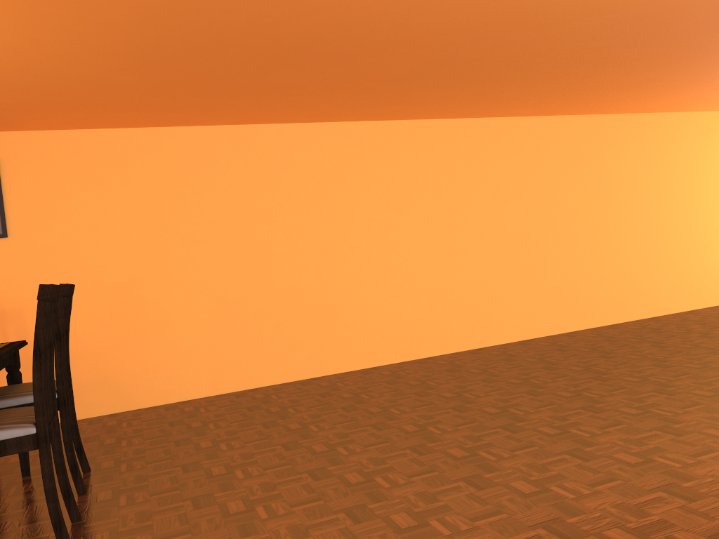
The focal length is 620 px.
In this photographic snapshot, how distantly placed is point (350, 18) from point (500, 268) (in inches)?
106

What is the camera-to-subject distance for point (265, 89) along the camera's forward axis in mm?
3303

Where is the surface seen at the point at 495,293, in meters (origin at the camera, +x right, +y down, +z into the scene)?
(1.03, 0.18, 4.70)

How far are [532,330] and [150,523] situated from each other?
347cm

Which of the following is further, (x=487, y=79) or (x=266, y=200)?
(x=266, y=200)

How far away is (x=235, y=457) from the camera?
8.52ft

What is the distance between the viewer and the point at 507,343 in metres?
4.71

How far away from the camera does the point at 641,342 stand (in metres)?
4.15

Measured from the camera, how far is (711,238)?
5.48m

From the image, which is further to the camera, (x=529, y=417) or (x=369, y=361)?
(x=369, y=361)

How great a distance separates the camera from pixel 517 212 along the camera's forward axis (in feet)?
15.7

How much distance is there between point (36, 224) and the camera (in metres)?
3.62

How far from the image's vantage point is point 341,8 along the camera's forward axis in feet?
7.69

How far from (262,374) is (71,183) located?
165cm

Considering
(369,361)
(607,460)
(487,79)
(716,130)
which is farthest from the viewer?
(716,130)

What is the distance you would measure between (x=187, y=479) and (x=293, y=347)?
5.88 ft

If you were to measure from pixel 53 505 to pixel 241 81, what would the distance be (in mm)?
2109

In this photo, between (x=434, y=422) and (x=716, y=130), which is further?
(x=716, y=130)

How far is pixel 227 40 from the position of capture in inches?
99.9

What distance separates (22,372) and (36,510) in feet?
5.20

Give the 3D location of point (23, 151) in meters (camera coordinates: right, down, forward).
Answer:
(-1.94, -0.68, 3.60)

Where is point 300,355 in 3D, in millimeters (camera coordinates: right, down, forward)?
(-396, 575, 4161)

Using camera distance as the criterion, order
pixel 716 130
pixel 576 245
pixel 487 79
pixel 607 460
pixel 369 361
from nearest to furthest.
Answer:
pixel 607 460, pixel 487 79, pixel 369 361, pixel 576 245, pixel 716 130
